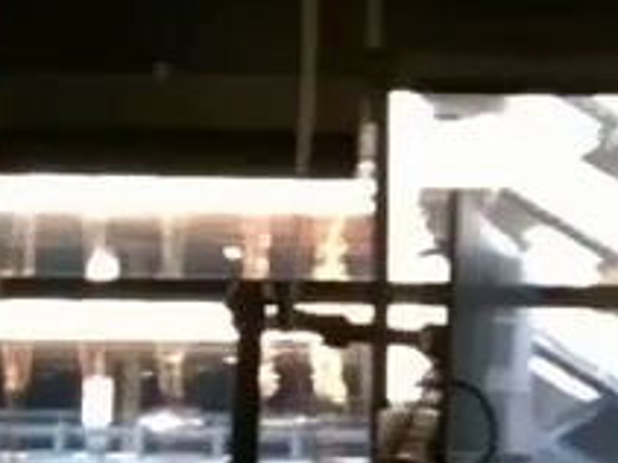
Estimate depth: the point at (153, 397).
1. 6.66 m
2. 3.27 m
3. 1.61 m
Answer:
2
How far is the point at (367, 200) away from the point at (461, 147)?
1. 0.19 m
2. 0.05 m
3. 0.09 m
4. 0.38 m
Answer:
4
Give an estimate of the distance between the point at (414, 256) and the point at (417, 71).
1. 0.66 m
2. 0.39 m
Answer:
1
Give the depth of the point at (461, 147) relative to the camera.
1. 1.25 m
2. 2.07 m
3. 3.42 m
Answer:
3
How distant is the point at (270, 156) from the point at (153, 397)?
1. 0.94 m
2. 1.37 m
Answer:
1
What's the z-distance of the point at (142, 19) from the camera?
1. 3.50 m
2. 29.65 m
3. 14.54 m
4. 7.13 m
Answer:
1
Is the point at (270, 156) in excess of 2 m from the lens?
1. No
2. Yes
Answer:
2
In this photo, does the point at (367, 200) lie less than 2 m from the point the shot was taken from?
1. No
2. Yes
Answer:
1
